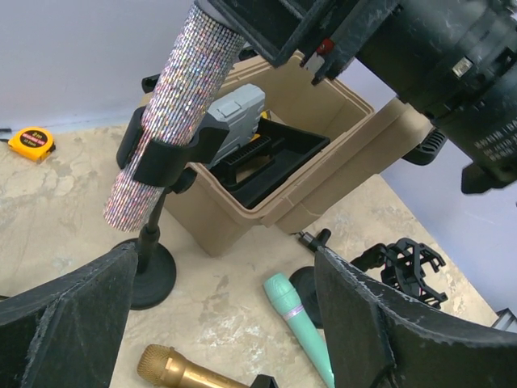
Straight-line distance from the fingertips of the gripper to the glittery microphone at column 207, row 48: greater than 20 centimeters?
No.
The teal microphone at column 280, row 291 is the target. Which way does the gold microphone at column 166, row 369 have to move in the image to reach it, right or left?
Right.
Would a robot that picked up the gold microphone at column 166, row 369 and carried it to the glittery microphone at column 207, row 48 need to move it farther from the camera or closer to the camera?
Closer.
